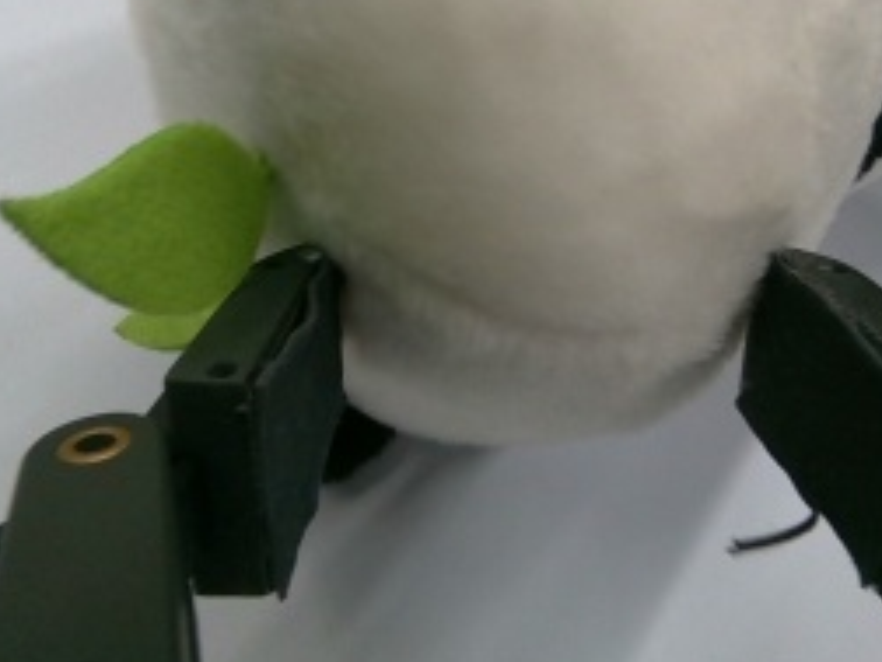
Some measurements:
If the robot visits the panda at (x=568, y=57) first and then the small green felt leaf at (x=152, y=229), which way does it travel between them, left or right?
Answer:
left
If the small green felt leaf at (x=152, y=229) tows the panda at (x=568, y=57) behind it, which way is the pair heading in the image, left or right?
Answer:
left
